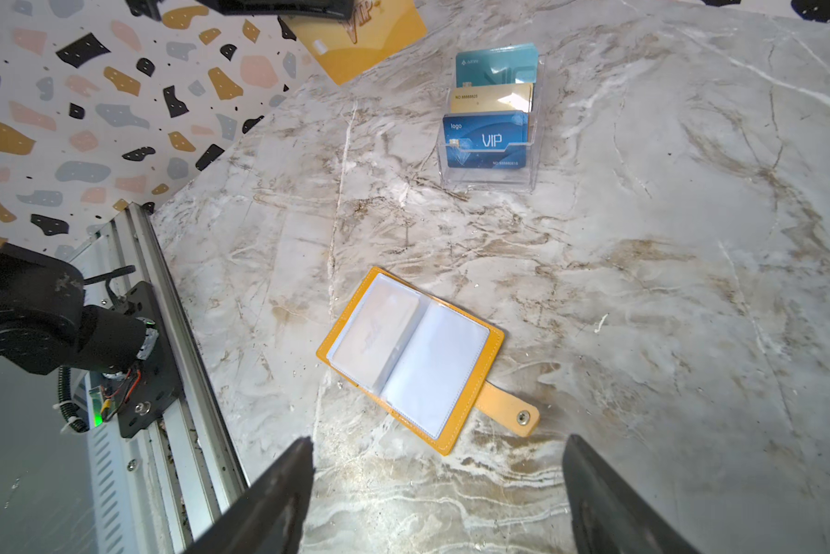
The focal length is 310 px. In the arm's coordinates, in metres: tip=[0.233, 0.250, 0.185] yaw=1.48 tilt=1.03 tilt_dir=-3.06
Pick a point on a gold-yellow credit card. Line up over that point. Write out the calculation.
Gold-yellow credit card: at (358, 38)
Where the gripper would land: (497, 464)
Error right in the picture: about -0.046 m
Error up in the picture: about 0.224 m
Picture right, in the arm's axes = (cos(yaw), sin(yaw)) = (cos(1.48), sin(1.48)) = (0.091, 0.996)
Picture up, in the arm's axes = (-sin(yaw), cos(yaw)) = (-0.996, 0.091)
Move = error right * picture right + error up * picture up = -0.046 * (0.091, 0.996) + 0.224 * (-0.996, 0.091) = (-0.227, -0.025) m
Goal = tip + move = (0.233, 0.250) + (-0.227, -0.025) = (0.006, 0.225) m
Distance to move = sqrt((-0.227)^2 + (-0.025)^2) = 0.228 m
Lined up to begin with (within 0.02 m)? 0.228 >= 0.02, so no
